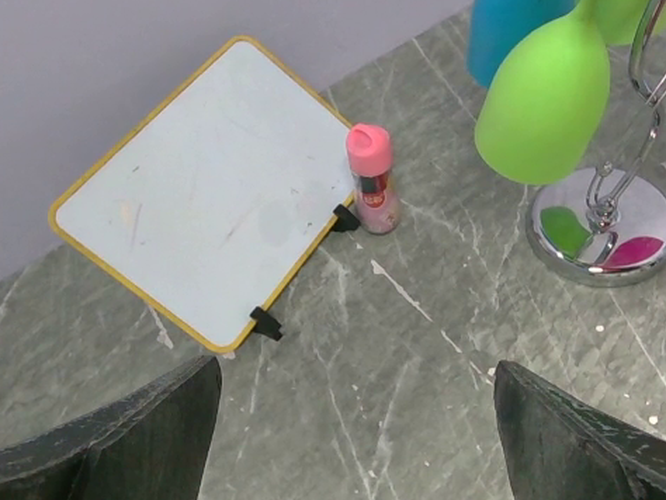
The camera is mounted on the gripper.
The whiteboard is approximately 8.3 inches in width.
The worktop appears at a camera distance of 19.2 inches.
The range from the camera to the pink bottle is 20.7 inches.
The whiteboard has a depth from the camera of 21.9 inches.
